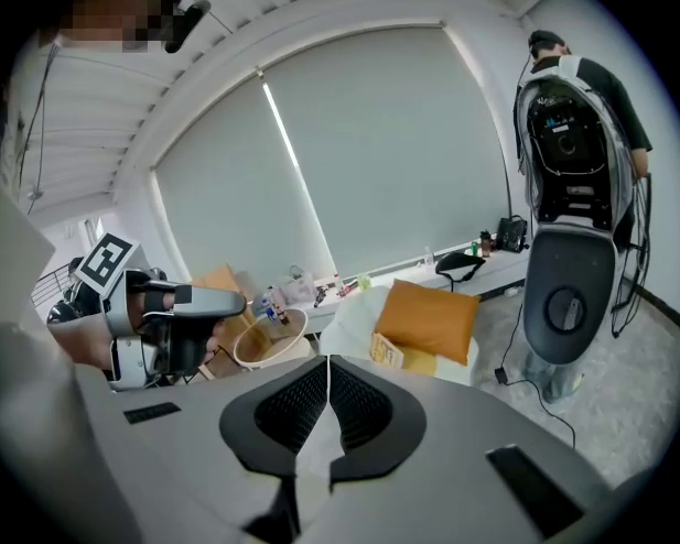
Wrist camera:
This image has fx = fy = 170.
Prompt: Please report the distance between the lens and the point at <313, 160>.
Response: 1152 mm

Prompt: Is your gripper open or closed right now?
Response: The gripper looks closed or nearly closed, with its dark fingertips meeting at the top.

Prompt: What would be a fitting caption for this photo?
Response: A wide-angle gripper view of a bright room with window blinds, an orange cushion on a pale seat, and a person standing on the right.

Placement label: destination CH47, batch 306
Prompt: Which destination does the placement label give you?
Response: CH47

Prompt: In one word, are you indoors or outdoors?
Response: Indoors

